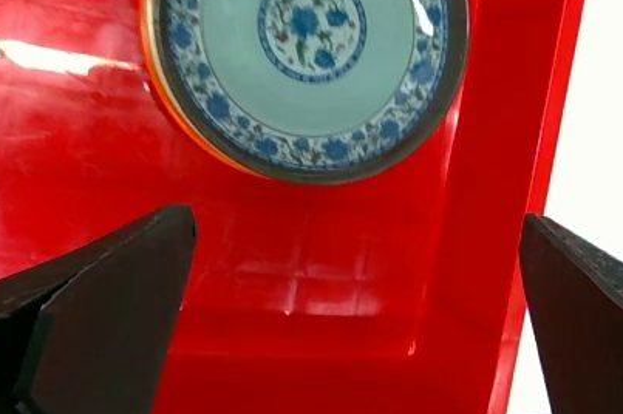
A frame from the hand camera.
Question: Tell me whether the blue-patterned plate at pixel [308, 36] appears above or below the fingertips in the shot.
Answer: The blue-patterned plate at pixel [308, 36] appears above the fingertips in the shot.

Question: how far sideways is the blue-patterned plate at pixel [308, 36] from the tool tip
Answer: Roughly 1.1 inches left for the blue-patterned plate at pixel [308, 36].

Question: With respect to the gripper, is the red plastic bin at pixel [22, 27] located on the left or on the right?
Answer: The red plastic bin at pixel [22, 27]? left.

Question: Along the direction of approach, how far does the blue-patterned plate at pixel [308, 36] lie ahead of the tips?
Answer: Around 5.6 inches forward.

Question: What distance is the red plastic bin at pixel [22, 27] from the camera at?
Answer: It's about 10.9 inches away.

